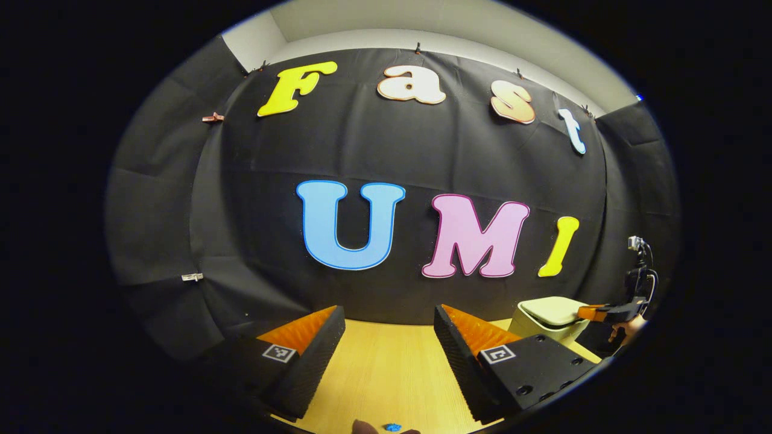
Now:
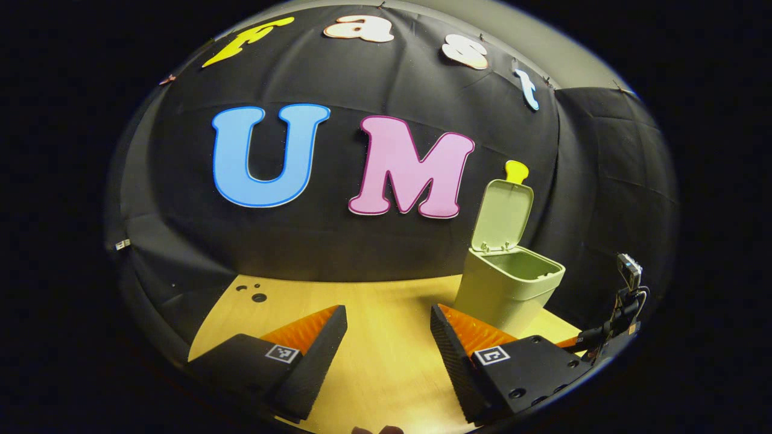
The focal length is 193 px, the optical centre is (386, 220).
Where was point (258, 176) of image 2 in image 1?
[346, 245]
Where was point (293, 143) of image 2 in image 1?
[376, 220]
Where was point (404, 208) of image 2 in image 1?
[467, 272]
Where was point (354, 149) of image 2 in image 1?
[426, 224]
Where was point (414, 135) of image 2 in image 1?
[477, 210]
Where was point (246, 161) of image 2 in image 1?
[335, 232]
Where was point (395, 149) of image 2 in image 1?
[462, 225]
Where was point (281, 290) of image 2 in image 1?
[353, 330]
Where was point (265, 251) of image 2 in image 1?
[344, 299]
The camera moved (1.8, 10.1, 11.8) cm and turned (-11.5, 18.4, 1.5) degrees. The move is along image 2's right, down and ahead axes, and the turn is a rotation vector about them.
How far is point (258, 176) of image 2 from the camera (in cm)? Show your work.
In image 1: (346, 245)
Lens distortion: too large to triangulate
Depth: about 39.0 cm
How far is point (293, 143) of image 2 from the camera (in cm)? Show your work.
In image 1: (376, 220)
Lens distortion: too large to triangulate
Depth: about 39.0 cm
